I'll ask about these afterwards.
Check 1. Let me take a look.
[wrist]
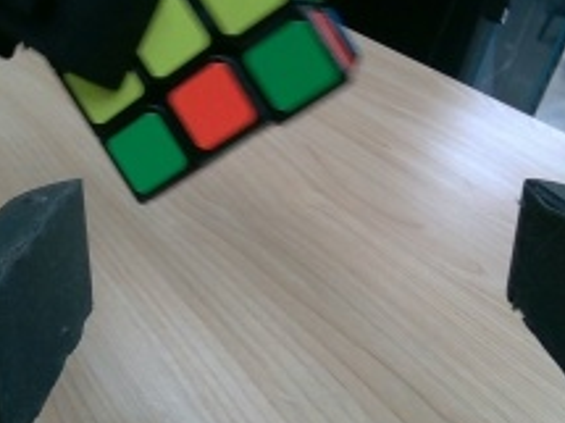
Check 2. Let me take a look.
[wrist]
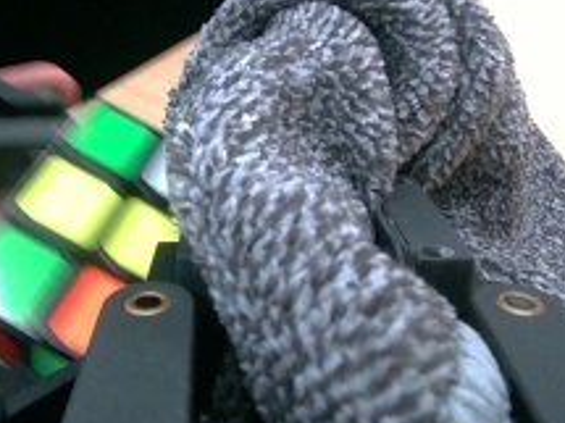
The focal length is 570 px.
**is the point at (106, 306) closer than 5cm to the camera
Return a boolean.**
False

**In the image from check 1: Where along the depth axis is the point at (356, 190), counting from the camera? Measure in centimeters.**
34.7

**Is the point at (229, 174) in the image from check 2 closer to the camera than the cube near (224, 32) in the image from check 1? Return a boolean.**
True

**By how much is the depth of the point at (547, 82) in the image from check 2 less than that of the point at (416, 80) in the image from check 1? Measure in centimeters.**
17.2

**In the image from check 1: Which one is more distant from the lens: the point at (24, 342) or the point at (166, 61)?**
point at (166, 61)

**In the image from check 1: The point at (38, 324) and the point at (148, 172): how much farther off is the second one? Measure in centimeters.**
5.1

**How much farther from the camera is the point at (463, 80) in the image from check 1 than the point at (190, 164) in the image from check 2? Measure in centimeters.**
150.6

